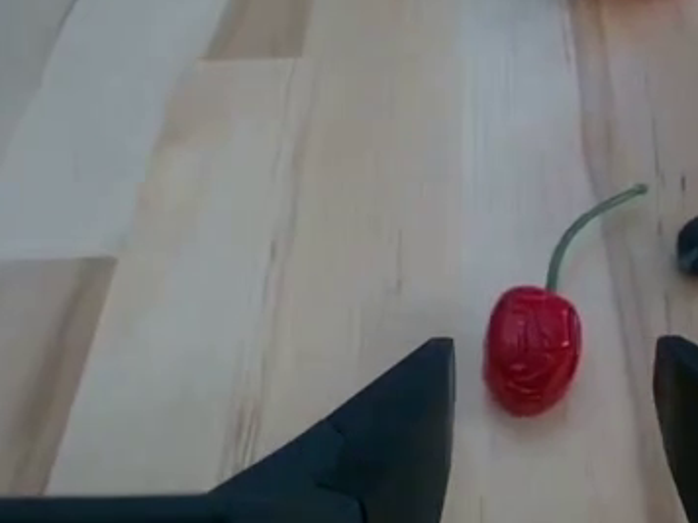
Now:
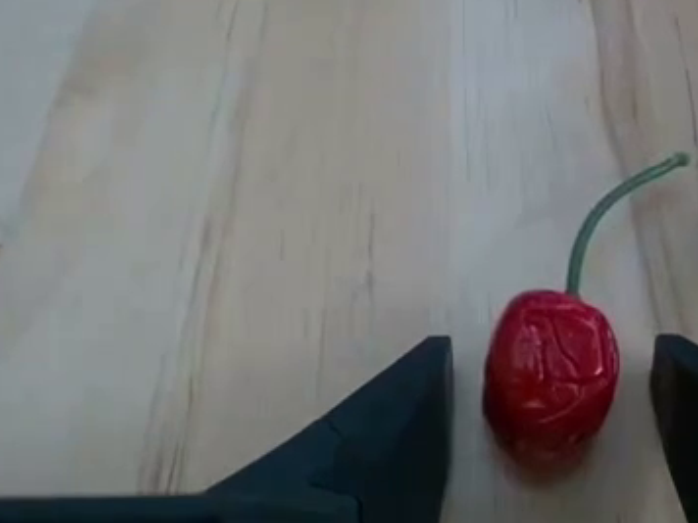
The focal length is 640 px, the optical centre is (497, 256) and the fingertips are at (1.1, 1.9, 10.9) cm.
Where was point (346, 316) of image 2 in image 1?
[380, 311]
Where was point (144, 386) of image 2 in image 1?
[227, 367]
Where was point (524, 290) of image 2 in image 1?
[512, 286]
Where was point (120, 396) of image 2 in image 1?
[209, 375]
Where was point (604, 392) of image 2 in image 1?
[572, 358]
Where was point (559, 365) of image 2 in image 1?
[537, 339]
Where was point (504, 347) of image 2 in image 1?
[497, 328]
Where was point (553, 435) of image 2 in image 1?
[534, 390]
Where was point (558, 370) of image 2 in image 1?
[536, 343]
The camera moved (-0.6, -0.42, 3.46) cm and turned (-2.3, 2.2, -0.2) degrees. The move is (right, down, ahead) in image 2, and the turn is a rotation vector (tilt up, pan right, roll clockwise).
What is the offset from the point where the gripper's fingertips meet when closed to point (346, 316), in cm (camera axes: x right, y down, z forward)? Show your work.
In image 1: (380, 311)
Lens distortion: small
With the camera's turn undone = (380, 311) rotated by (2.3, -2.2, 0.2) degrees = (355, 285)
Parallax in y = 285 − 316 = -31 px
Pixels from centre = 285 − 256 = 29 px
Depth = (focal length × move down − pixels from centre × move ahead) / parallax = (640 × (-0.42) − 29 × 3.46) / (-31) = (-268.8 − 100.34) / (-31) = -369.14 / (-31) = 11.9 cm
Right of the camera = (x − centre x) × depth / focal length = (346 − 497) × 11.9 / 640 = -2.8 cm
Down from the camera = (y − centre y) × depth / focal length = (316 − 256) × 11.9 / 640 = 1.1 cm
From the fingertips = (right, down, depth) − fingertips = (-2.8, 1.1, 11.9) − (1.1, 1.9, 10.9) = (-3.9, -0.8, 1.0) cm
Between the fingers? maybe
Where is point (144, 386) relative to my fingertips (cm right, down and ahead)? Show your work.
In image 1: (227, 367)
Lens distortion: small
With the camera's turn undone = (227, 367) rotated by (2.3, -2.2, 0.2) degrees = (199, 341)
Parallax in x = 199 − 144 = 55 px
Pixels from centre = 199 − 497 = -298 px
Depth = (focal length × move right − pixels from centre × move ahead) / parallax = (640 × (-0.6) − (-298) × 3.46) / 55 = (-384 − (-1031.08)) / 55 = 647.08 / 55 = 11.8 cm
Right of the camera = (x − centre x) × depth / focal length = (144 − 497) × 11.8 / 640 = -6.5 cm
Down from the camera = (y − centre y) × depth / focal length = (386 − 256) × 11.8 / 640 = 2.4 cm
From the fingertips = (right, down, depth) − fingertips = (-6.5, 2.4, 11.8) − (1.1, 1.9, 10.9) = (-7.6, 0.5, 0.9) cm
Between the fingers? no
